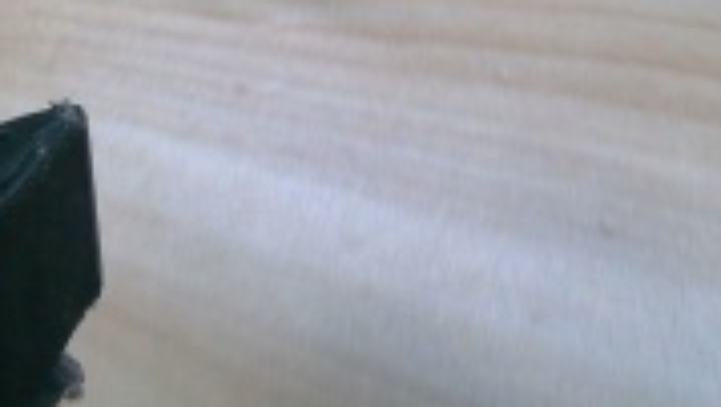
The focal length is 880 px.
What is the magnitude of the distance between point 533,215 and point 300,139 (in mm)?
43

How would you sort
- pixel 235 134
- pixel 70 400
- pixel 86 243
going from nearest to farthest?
pixel 86 243 → pixel 70 400 → pixel 235 134

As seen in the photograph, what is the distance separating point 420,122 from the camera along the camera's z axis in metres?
0.156

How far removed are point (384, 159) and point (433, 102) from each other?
0.048ft

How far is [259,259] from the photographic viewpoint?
5.71 inches

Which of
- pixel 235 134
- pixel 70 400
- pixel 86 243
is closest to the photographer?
pixel 86 243

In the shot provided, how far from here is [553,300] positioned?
14.0 cm

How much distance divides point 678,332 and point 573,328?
0.053 feet

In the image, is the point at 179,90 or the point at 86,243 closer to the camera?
the point at 86,243

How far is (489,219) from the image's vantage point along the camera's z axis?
14.7 cm

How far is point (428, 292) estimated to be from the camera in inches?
5.57

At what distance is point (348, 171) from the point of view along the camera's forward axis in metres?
0.152

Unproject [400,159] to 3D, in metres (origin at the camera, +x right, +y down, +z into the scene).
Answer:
(0.007, -0.008, 0.152)

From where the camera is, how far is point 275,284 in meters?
0.143

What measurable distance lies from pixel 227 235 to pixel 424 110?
1.63 inches

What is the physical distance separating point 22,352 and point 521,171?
3.69 inches

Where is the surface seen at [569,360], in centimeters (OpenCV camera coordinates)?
(3.2, 2.4, 13.6)

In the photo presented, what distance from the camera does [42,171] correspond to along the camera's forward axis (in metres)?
0.084

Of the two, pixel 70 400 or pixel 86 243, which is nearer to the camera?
pixel 86 243

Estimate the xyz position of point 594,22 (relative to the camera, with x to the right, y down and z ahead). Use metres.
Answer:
(0.045, -0.035, 0.165)

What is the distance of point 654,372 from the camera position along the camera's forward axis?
0.134 metres

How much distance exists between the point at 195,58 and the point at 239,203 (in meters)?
0.033

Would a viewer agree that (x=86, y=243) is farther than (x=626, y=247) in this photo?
No
